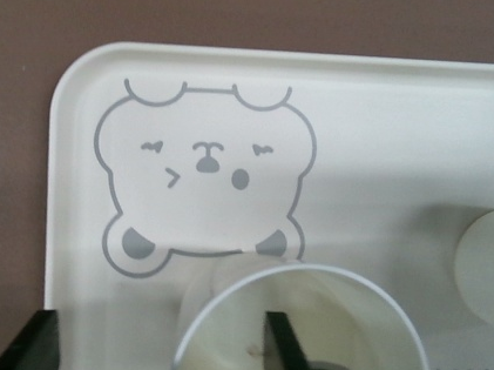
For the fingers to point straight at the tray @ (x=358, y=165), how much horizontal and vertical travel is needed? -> 3.6 in to the right; 2.4 in up.
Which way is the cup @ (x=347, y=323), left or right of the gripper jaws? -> Right.
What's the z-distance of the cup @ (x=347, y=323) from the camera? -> Approximately 7.3 in.
